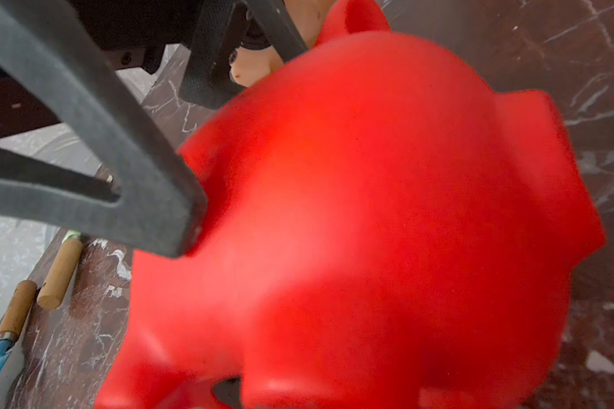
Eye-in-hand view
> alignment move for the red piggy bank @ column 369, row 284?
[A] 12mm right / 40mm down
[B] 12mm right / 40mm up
B
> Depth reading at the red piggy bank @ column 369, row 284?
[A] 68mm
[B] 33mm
A
